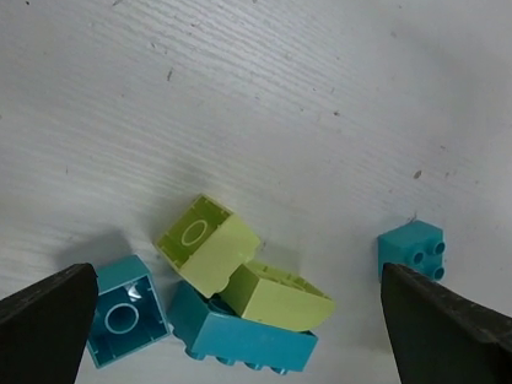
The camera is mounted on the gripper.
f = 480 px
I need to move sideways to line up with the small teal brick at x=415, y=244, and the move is 9.3 centimeters to the right.
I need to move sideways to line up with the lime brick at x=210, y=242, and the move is 1.1 centimeters to the left.
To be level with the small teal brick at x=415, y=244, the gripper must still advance 7.1 centimeters.
